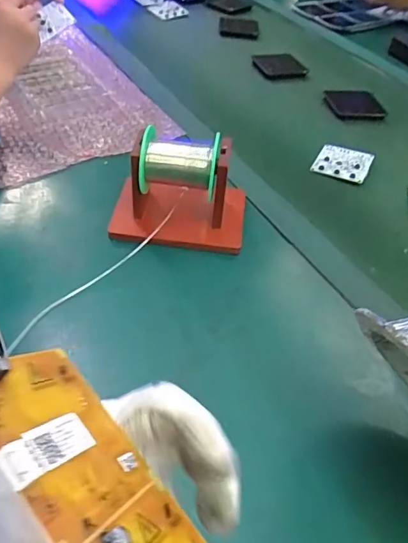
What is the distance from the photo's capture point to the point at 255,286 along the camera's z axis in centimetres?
46.3

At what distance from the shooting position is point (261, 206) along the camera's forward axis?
539 mm

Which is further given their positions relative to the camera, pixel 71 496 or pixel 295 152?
pixel 295 152

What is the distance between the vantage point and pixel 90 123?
25.30 inches

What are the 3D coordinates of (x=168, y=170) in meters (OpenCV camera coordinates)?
(-0.036, -0.101, 0.470)

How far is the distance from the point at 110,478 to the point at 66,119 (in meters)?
0.572

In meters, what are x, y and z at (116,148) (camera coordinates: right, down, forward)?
(-0.112, -0.158, 0.603)

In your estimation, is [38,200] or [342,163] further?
[342,163]

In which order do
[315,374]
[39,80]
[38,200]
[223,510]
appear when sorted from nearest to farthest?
[223,510], [315,374], [38,200], [39,80]

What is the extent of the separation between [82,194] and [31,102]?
0.723 feet

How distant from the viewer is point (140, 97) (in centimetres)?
70.5

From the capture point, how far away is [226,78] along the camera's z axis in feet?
2.945

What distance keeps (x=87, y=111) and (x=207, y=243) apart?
306 millimetres

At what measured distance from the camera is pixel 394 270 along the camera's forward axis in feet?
1.663

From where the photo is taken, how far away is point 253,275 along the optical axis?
0.471 meters

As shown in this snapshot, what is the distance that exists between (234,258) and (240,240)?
2.3 centimetres

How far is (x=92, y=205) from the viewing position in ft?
1.760

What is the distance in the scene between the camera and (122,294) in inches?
17.46

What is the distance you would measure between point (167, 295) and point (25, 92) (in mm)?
433

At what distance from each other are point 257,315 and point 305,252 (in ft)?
0.326

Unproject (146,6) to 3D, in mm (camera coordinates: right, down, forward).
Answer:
(-132, -613, 1076)

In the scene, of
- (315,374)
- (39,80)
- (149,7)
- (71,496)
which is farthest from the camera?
(149,7)

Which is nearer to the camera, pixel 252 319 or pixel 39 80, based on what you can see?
pixel 252 319
